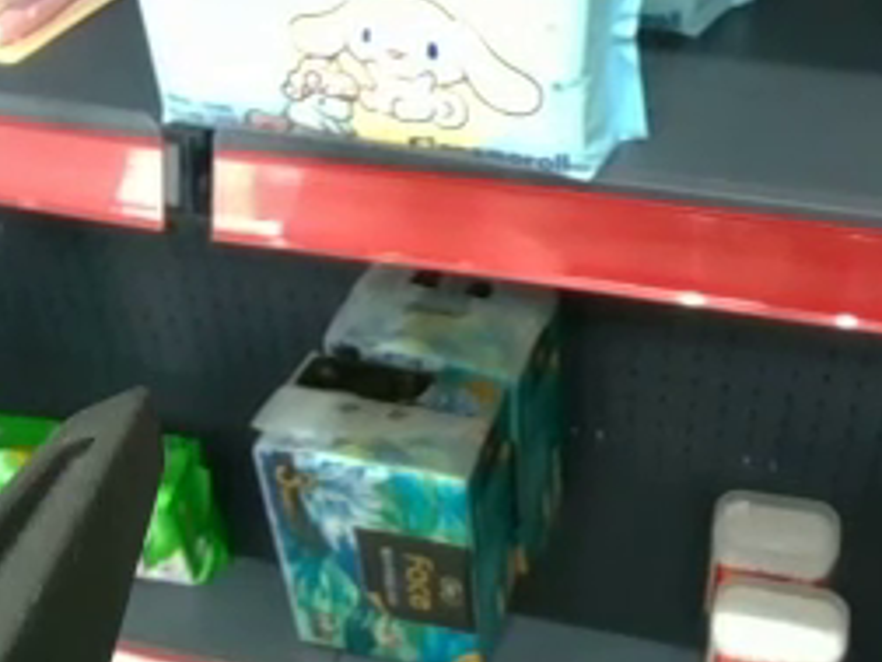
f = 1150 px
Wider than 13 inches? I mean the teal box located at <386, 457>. no
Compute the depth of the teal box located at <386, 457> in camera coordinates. 65.4 centimetres
